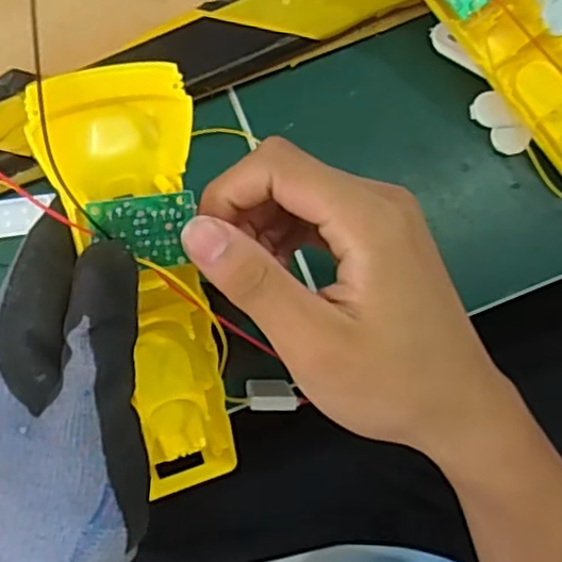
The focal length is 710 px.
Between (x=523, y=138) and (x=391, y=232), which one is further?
(x=523, y=138)

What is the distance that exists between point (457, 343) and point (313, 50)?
0.662ft

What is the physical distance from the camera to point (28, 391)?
231 millimetres

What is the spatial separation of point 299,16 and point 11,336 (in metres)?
0.233

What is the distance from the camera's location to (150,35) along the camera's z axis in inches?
14.57

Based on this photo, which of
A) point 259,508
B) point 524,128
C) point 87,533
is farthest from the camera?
point 259,508

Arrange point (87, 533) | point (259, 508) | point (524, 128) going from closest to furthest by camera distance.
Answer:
point (87, 533)
point (524, 128)
point (259, 508)

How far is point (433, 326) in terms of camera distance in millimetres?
239

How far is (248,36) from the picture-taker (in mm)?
369

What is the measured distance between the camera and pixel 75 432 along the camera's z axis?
0.718 feet

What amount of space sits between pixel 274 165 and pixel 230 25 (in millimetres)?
170

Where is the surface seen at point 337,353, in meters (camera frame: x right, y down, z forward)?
(0.019, 0.024, 0.235)

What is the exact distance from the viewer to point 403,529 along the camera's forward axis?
47.2 cm

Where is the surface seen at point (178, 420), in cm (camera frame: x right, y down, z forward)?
(-4.1, 5.5, 28.3)

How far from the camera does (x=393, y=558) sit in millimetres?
442

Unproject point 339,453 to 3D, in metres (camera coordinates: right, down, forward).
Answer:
(0.040, 0.118, 0.493)

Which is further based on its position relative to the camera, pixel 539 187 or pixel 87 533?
pixel 539 187

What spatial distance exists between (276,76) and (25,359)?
0.217 metres

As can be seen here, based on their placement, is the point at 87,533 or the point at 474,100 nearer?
the point at 87,533

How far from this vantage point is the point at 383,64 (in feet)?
1.238

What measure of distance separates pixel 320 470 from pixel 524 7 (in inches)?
12.62

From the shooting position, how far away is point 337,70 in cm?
37.9

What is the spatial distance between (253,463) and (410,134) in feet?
0.849
